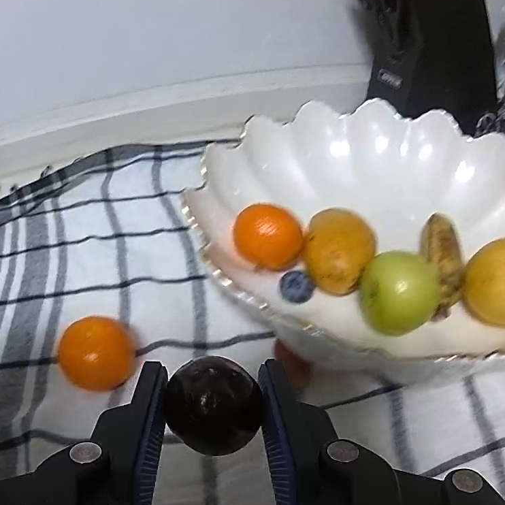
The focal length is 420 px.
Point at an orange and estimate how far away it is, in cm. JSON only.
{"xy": [97, 358], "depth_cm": 22.6}
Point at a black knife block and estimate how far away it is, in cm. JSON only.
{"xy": [442, 60], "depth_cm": 35.6}
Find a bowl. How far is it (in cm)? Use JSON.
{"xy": [396, 170], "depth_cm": 34.4}
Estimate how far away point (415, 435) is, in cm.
19.4
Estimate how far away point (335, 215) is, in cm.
27.7
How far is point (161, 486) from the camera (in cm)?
19.2
